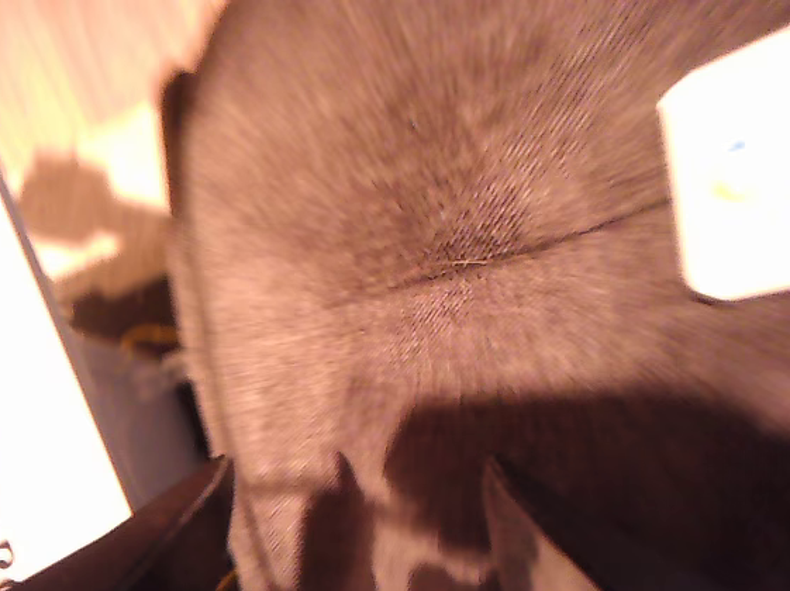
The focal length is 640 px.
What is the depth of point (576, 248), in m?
0.154
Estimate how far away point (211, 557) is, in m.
0.114
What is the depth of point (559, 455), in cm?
15.9
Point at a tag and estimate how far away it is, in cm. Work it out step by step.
Position in the image: (734, 185)
Endpoints: (723, 56), (723, 300)
Span in pixels = 300 − 56 = 244 px
Real span ≈ 4.8 cm
Depth = focal length × real span / span in pixels = 640 × 4.8 / 244 = 12.6 cm
